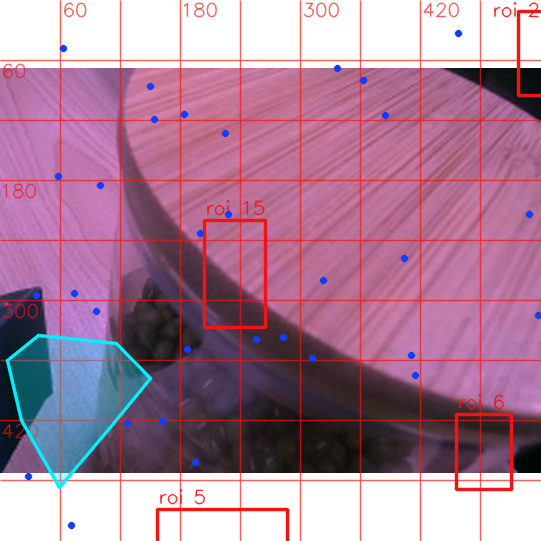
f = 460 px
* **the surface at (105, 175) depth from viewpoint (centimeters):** 18
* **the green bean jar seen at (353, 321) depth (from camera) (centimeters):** 4
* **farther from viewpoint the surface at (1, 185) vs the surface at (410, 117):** surface at (1, 185)
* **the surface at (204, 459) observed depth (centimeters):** 6
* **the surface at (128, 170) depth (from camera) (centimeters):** 5
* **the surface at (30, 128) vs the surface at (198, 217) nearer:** surface at (198, 217)
